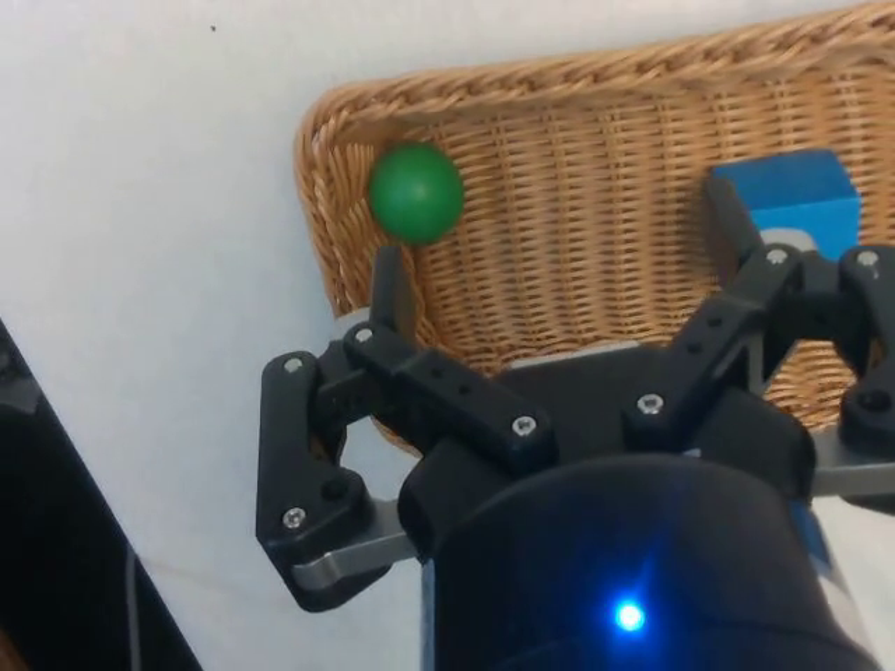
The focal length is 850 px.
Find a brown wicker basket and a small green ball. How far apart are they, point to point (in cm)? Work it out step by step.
Brown wicker basket: at (588, 183), depth ≈ 39.7 cm
Small green ball: at (416, 193), depth ≈ 37.7 cm
Gap across the image ≈ 8.0 cm
Depth gap = 39.7 - 37.7 = 2.0 cm
Distance = √(gap across the image² + depth gap²) = √(8.0² + 2.0²) = 8.2 cm
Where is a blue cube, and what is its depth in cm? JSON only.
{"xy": [783, 203], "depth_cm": 34.3}
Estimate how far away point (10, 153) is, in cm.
43.3
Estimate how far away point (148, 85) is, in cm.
40.4
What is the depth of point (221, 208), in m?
0.439
